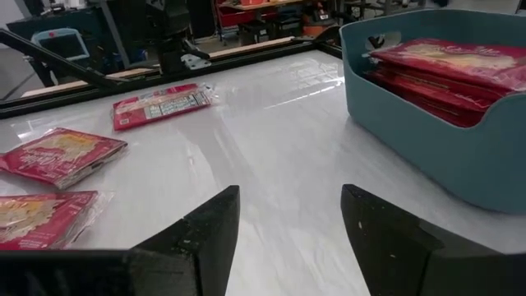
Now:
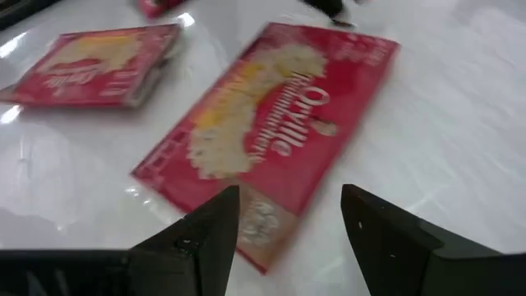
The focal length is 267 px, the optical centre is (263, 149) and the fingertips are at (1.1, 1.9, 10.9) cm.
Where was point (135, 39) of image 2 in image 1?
[94, 144]
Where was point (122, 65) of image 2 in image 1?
[72, 159]
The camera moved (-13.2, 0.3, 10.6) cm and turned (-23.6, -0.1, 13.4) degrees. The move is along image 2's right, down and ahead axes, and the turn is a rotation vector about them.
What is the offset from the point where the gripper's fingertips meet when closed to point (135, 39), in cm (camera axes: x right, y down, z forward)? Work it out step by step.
In image 1: (94, 144)
Lens distortion: small
With the camera's turn undone = (94, 144) rotated by (23.6, 0.1, -13.4) degrees = (74, 72)
Parallax in x = 74 − 135 = -61 px
Pixels from centre = 74 − 263 = -189 px
Depth = (focal length × move right − pixels from centre × move ahead) ÷ parallax = (267 × (-13.2) − (-189) × 10.6) ÷ (-61) = (-3524.4 − (-2003.4)) ÷ (-61) = -1521 ÷ (-61) = 24.9 cm
Right of the camera ≈ -12.1 cm
Down from the camera ≈ -10.4 cm
Offset = (right, down, depth) − fingertips = (-12.1, -10.4, 24.9) − (1.1, 1.9, 10.9) = (-13.2, -12.3, 14.0) cm
If I closed now, would that point be between the fingertips? no
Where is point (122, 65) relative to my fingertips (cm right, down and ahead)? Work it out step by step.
In image 1: (72, 159)
Lens distortion: small
With the camera's turn undone = (72, 159) rotated by (23.6, 0.1, -13.4) degrees = (60, 93)
Parallax in x = 60 − 122 = -62 px
Pixels from centre = 60 − 263 = -203 px
Depth = (focal length × move right − pixels from centre × move ahead) ÷ parallax = (267 × (-13.2) − (-203) × 10.6) ÷ (-62) = (-3524.4 − (-2151.8)) ÷ (-62) = -1372.6 ÷ (-62) = 22.1 cm
Right of the camera = (x − centre x) × depth ÷ focal length = (122 − 263) × 22.1 ÷ 267 = -11.7 cm
Down from the camera = (y − centre y) × depth ÷ focal length = (65 − 149) × 22.1 ÷ 267 = -7.0 cm
Offset = (right, down, depth) − fingertips = (-11.7, -7.0, 22.1) − (1.1, 1.9, 10.9) = (-12.8, -8.9, 11.2) cm
If I closed now, would that point be between the fingertips? no
